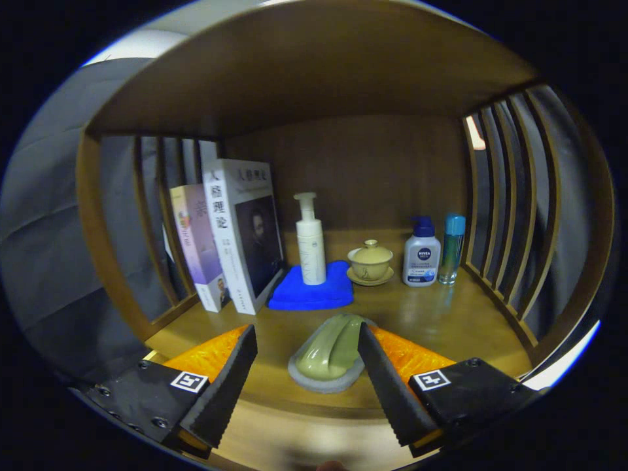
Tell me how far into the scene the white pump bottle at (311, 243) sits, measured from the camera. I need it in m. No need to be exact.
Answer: 0.35 m
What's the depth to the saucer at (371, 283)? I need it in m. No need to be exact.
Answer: 0.35 m
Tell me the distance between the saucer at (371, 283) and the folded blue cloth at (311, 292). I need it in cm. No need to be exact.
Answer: 11 cm
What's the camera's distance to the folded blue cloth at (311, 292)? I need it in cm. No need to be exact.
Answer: 33 cm
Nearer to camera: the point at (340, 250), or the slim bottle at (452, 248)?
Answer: The slim bottle at (452, 248)
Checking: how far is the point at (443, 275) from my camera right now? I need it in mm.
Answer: 330 mm
